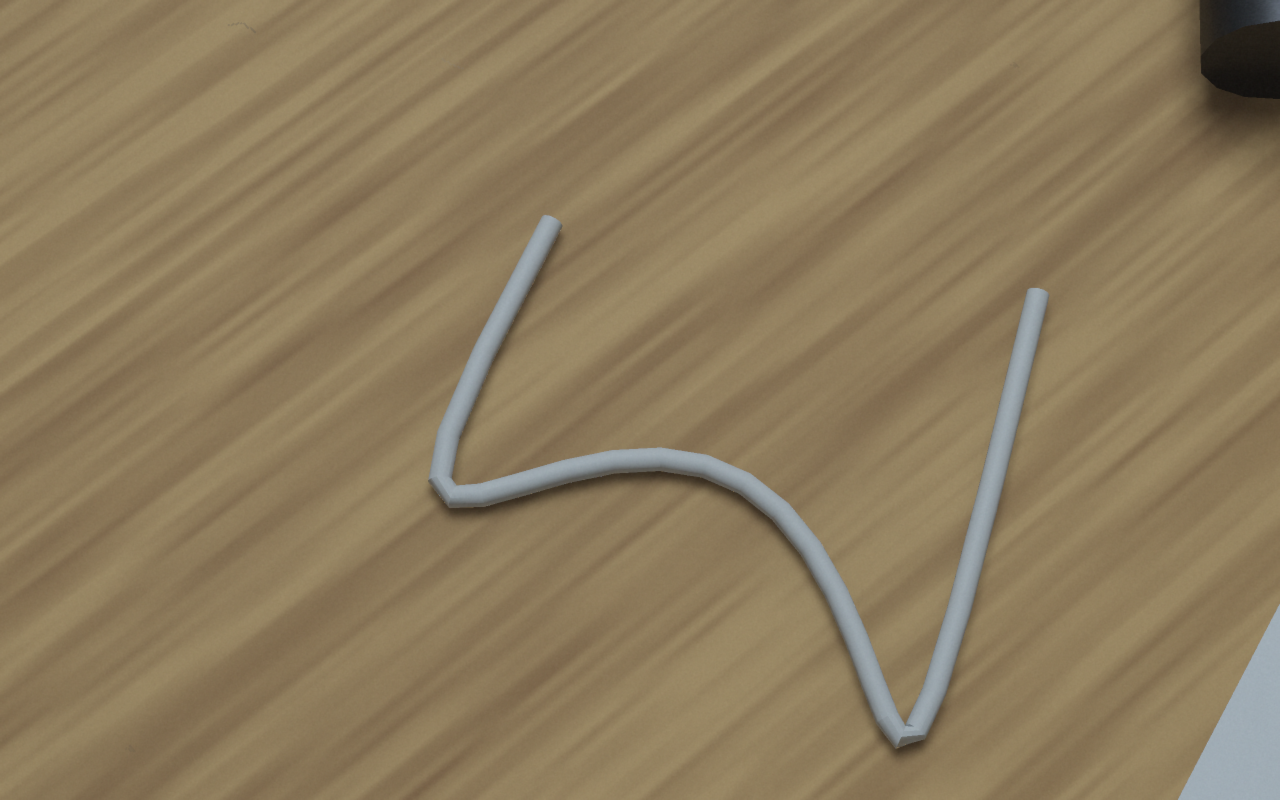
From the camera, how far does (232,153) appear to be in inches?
17.27

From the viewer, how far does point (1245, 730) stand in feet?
1.326

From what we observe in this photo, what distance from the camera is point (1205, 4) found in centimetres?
43.7

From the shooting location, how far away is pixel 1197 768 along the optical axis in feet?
1.318

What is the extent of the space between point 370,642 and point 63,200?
9.6 cm

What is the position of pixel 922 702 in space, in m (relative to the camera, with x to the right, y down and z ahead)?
(0.045, 0.048, 0.401)

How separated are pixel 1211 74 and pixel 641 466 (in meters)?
0.123

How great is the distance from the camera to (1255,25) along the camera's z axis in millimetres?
426

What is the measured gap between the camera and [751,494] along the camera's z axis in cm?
41.4

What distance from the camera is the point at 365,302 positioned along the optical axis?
0.429m

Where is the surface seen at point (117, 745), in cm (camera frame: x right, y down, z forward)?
(-8.3, 5.5, 39.9)

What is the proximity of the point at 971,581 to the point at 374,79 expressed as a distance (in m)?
0.137

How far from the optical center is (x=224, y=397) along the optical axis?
1.383 ft

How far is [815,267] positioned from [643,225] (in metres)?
0.030

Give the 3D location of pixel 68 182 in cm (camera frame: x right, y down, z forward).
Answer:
(-9.9, -3.8, 43.6)

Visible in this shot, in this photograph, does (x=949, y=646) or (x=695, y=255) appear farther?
(x=695, y=255)

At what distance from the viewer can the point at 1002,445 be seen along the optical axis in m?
0.418

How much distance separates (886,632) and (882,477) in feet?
0.088

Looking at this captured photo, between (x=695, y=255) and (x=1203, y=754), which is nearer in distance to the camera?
(x=1203, y=754)
